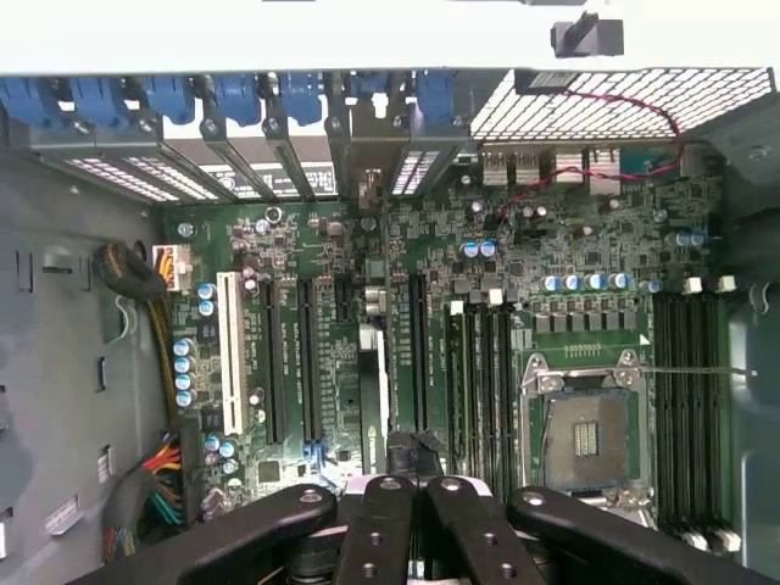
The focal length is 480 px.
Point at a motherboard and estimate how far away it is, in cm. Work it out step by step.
Position in the image: (453, 316)
Opposite edges: (175, 351), (653, 325)
Apparent span = √((653 − 175)² + (351 − 325)²) = 479 px
True span ≈ 27.1 cm
Depth = focal length × true span ÷ apparent span = 480 × 27.1 ÷ 479 = 27.2 cm
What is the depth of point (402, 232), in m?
0.270
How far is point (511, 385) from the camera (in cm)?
27.3
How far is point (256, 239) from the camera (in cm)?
26.5
